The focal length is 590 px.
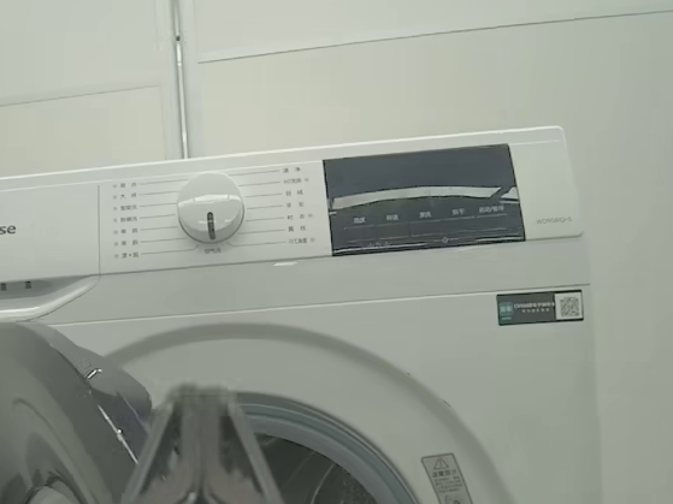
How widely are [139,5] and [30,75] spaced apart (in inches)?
7.79

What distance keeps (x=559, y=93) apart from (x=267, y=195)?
24.77 inches

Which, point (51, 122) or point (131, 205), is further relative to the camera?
point (51, 122)

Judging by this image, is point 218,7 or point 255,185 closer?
point 255,185

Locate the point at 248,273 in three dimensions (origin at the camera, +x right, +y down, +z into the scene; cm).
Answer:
(-6.3, 1.7, 43.2)

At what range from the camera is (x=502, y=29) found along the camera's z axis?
90.2cm

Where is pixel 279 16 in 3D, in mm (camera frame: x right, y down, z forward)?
(-81, -333, 868)

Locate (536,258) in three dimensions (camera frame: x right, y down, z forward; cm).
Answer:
(13.2, 0.6, 44.6)

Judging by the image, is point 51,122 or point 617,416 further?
point 617,416

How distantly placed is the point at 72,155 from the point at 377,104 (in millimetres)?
461

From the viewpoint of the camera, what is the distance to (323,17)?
87.4 centimetres

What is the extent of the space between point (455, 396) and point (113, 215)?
11.16 inches

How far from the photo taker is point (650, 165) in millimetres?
1011

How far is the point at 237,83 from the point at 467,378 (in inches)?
22.93

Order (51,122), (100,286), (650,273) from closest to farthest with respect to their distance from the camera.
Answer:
(100,286)
(51,122)
(650,273)

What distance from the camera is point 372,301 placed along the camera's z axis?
0.444 m

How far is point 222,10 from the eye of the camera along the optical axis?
86.1 cm

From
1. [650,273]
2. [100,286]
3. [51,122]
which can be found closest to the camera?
[100,286]

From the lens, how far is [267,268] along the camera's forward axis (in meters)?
0.433

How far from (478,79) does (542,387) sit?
0.565 m

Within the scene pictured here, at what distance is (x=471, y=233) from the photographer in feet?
1.447

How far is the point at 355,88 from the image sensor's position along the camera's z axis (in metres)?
0.892

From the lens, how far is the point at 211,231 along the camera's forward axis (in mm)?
413
